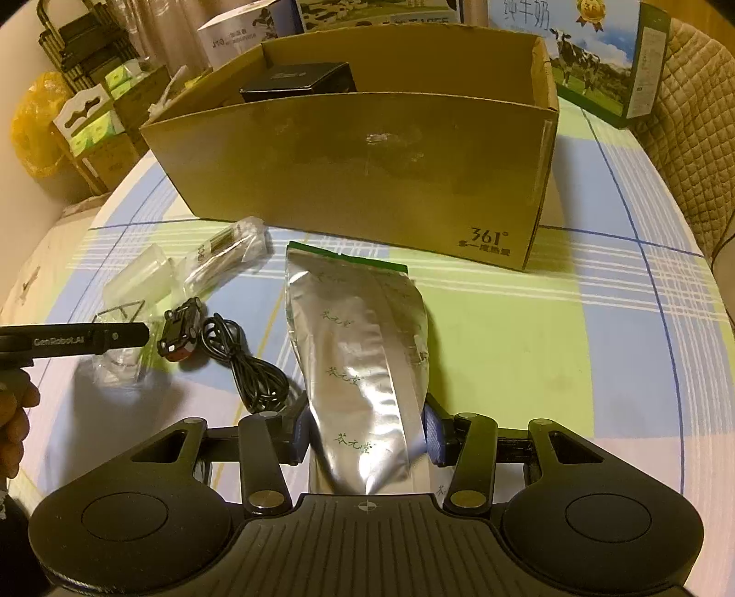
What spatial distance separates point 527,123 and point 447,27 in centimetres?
22.3

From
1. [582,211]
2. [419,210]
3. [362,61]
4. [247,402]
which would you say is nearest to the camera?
[247,402]

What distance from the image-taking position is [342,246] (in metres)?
0.27

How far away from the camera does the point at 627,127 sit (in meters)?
0.32

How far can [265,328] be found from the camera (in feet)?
0.80

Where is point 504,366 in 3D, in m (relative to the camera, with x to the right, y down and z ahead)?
(0.084, 0.030, 0.198)

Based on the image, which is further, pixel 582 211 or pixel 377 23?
pixel 377 23

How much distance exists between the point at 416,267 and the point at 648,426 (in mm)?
201

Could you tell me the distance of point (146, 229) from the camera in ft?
1.15

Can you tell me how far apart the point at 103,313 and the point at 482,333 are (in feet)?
1.03

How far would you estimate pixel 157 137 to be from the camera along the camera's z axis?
232 mm

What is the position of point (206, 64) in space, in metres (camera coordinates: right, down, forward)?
(-0.789, -1.238, 1.197)

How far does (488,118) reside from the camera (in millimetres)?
142

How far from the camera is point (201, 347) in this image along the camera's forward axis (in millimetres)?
228

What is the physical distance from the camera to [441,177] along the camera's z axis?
0.618 ft

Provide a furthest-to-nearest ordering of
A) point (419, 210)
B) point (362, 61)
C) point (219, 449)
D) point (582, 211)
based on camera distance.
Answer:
point (362, 61) > point (582, 211) > point (419, 210) > point (219, 449)

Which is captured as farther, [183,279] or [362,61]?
[362,61]

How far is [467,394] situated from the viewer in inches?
7.61

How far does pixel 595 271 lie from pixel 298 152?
23.4cm

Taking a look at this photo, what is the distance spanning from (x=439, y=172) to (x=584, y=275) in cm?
13.7

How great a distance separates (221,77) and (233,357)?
314 mm

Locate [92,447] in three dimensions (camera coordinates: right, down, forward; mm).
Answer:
(-234, 111, 206)
